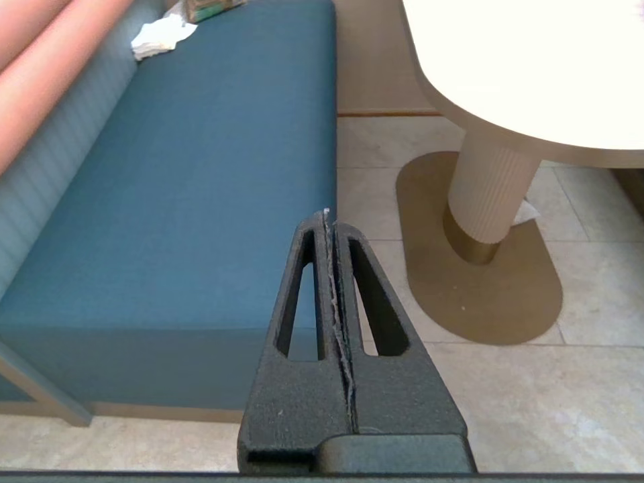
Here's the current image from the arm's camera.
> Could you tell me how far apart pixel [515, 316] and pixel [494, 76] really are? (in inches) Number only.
30.8
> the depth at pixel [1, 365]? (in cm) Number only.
61.9
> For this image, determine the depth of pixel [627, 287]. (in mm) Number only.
1164
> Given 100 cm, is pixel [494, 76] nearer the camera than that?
Yes
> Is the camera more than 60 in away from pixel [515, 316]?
No
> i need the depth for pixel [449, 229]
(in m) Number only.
1.223
